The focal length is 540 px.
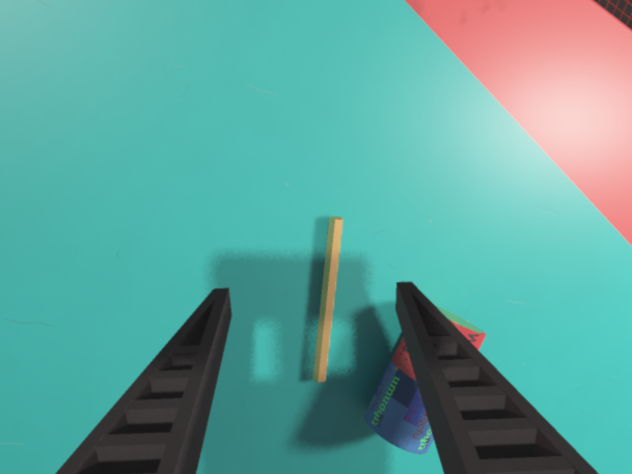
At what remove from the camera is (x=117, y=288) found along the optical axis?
0.209 m

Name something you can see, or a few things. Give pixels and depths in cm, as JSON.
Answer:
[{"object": "battery", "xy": [403, 397], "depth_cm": 23.5}]

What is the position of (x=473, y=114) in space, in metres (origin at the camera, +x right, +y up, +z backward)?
(0.072, 0.056, -0.243)

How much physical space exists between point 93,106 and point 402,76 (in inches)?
4.82

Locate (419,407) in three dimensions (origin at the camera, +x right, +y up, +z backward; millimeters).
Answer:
(45, -74, -233)

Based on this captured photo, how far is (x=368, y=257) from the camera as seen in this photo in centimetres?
24.3

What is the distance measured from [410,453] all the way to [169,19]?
233 millimetres

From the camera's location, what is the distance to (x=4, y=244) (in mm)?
192

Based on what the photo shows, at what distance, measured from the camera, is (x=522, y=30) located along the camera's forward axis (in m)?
0.241

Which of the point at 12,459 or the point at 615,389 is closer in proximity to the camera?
the point at 12,459

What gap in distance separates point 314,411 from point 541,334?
0.132 metres

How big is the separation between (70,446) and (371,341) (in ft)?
0.445

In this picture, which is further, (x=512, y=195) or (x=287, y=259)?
(x=512, y=195)

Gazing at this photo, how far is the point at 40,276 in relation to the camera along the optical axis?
0.652ft

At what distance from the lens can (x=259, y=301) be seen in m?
0.230

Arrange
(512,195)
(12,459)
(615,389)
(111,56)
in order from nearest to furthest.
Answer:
(111,56) → (12,459) → (512,195) → (615,389)

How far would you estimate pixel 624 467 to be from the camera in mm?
343

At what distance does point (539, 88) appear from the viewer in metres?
0.252
